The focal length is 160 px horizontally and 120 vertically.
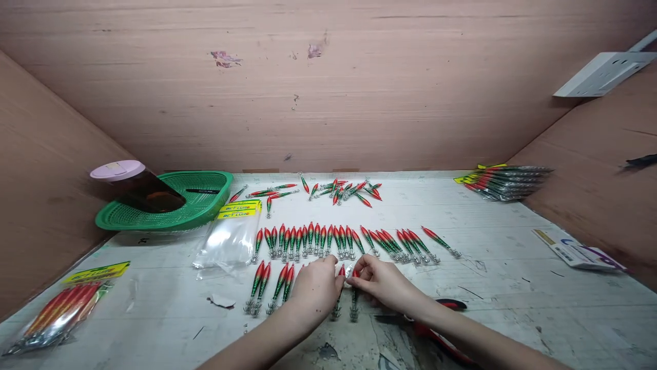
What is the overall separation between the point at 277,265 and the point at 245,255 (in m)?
0.08

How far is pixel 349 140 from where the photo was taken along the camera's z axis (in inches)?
17.95

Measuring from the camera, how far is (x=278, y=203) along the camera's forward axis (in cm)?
51.3

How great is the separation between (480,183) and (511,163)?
0.13 meters

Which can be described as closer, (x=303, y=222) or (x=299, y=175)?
(x=303, y=222)

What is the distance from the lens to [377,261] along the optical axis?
288 millimetres

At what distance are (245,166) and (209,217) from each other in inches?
9.07

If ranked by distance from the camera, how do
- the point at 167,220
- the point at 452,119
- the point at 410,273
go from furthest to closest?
the point at 167,220 > the point at 452,119 > the point at 410,273

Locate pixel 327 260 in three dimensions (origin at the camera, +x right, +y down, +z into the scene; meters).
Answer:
(0.009, 0.176, 0.288)

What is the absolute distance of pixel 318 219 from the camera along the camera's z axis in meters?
0.46

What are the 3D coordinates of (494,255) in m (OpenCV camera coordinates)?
(0.401, 0.217, 0.377)

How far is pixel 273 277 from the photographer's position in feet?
1.09

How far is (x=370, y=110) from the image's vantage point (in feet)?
1.26

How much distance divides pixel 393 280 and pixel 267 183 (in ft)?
1.68

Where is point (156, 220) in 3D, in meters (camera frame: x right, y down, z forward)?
(-0.481, 0.134, 0.465)

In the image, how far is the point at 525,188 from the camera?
1.562 ft

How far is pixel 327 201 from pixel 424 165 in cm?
36.3

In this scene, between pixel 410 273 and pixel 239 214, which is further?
pixel 239 214

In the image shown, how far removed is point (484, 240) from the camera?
41.0cm

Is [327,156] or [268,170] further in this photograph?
[268,170]

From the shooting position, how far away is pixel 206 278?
13.25 inches

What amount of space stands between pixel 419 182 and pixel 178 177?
849 mm

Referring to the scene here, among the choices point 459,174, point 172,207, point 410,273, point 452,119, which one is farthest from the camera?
point 459,174
